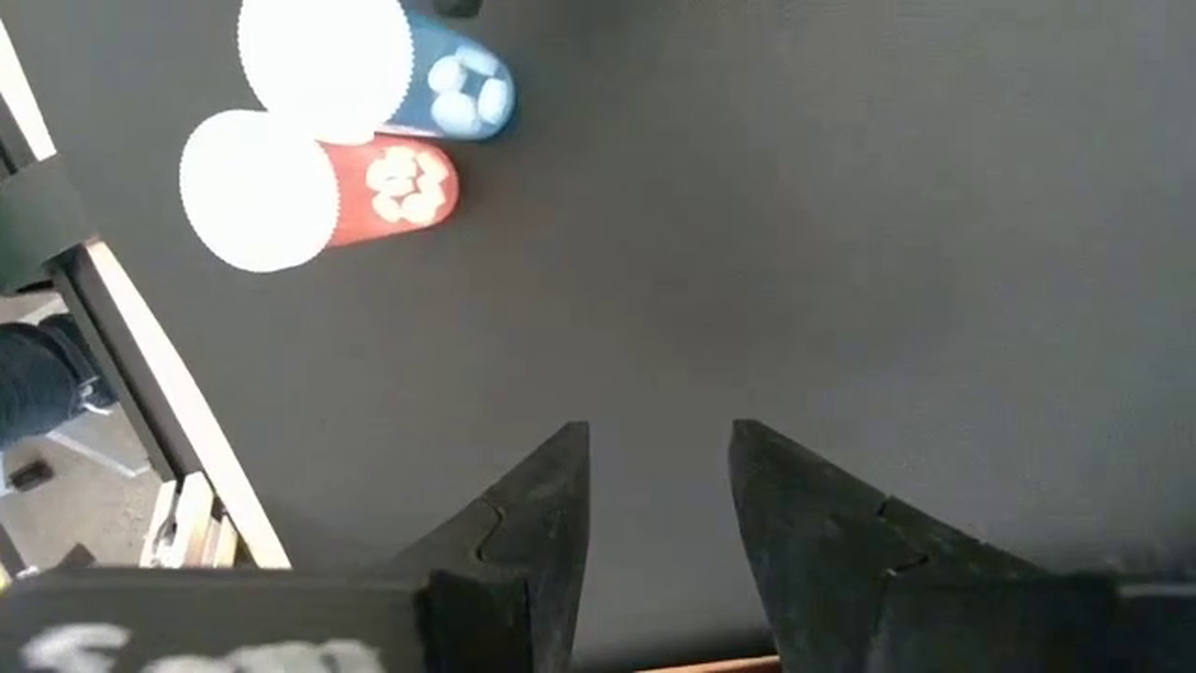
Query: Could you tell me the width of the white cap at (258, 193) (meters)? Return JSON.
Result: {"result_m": 0.027}
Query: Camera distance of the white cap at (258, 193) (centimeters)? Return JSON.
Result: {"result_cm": 10.3}
